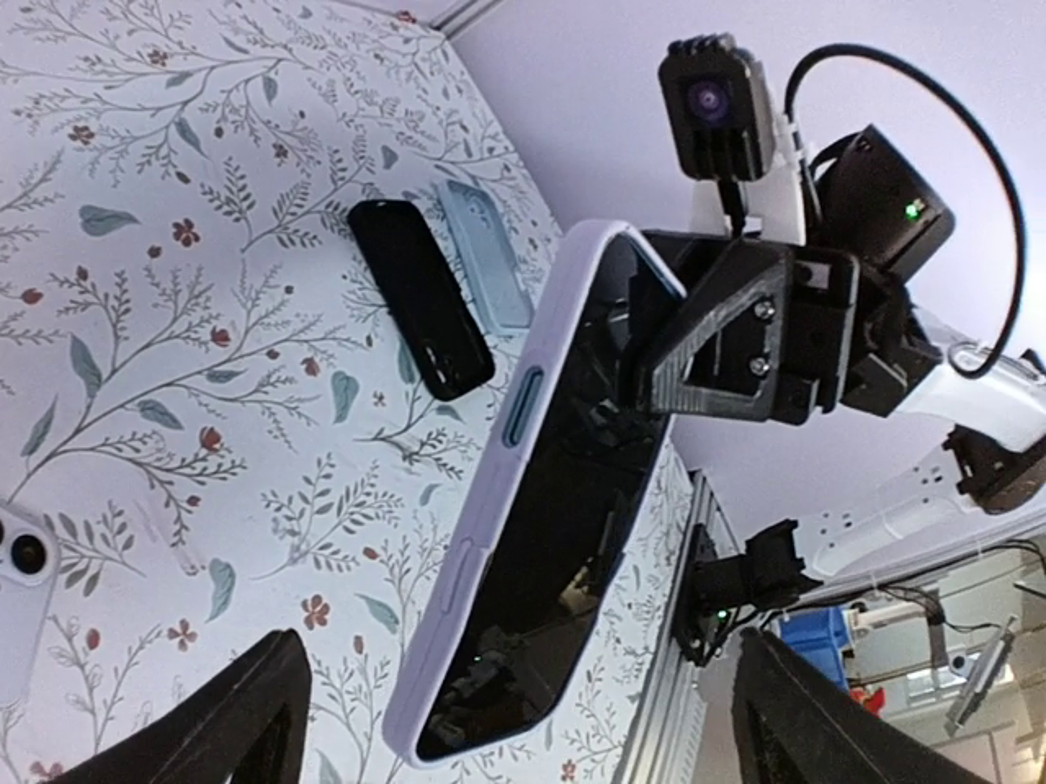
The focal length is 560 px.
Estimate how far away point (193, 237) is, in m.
0.249
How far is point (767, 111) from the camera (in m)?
0.169
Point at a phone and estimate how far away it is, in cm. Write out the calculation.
Pixel: (442, 334)
Endpoints: (377, 202), (469, 391)
Span in the image = √((469 - 377)² + (391 - 202)²) = 210 px
Actual span ≈ 15.1 cm
Depth = focal length × actual span / span in the image = 560 × 15.1 / 210 = 40.3 cm
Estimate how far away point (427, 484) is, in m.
0.331
